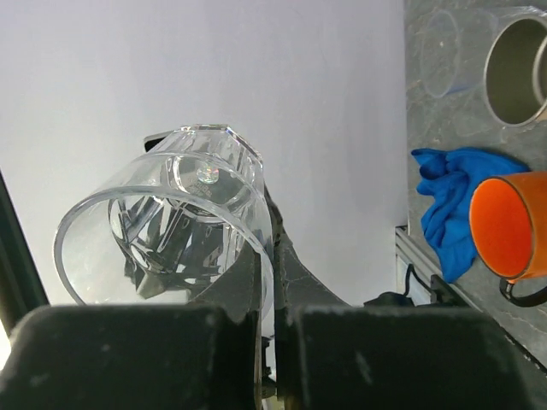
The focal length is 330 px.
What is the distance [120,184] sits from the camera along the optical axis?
0.401ft

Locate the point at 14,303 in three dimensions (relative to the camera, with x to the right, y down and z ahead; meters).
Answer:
(-1.753, 0.660, 2.232)

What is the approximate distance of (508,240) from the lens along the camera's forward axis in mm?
313

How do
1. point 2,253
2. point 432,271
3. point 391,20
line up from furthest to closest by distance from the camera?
point 2,253 → point 391,20 → point 432,271

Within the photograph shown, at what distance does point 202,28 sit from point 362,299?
2.480 feet

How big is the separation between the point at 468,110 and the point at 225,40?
496 millimetres

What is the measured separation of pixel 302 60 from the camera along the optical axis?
71.4 cm

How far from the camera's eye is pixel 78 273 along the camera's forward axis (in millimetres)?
138

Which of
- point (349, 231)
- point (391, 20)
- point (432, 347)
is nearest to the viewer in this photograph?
point (432, 347)

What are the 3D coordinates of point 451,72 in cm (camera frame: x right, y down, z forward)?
(25.8, -19.4, 47.9)

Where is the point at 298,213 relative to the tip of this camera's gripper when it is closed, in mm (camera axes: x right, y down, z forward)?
(63, 0, 666)

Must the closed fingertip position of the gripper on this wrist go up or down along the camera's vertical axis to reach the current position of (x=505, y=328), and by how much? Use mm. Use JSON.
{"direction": "down", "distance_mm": 143}

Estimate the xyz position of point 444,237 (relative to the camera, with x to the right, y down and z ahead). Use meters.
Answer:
(0.281, 0.051, 0.544)

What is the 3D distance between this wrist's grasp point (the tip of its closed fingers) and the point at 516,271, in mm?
250

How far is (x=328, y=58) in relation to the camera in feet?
2.340

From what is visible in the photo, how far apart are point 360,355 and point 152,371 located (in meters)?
0.019

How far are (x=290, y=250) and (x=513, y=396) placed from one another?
0.303 feet

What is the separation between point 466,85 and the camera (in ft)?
1.468

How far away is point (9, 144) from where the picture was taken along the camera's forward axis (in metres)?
0.759

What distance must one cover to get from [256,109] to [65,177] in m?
0.480

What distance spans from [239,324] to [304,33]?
0.760 meters

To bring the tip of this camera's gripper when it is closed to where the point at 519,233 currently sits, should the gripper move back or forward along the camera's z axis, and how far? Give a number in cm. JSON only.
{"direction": "forward", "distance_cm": 16.1}

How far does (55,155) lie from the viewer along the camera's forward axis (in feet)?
2.517

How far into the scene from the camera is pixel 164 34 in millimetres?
696

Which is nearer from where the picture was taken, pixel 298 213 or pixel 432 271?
pixel 432 271

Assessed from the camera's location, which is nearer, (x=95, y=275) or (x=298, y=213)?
(x=95, y=275)
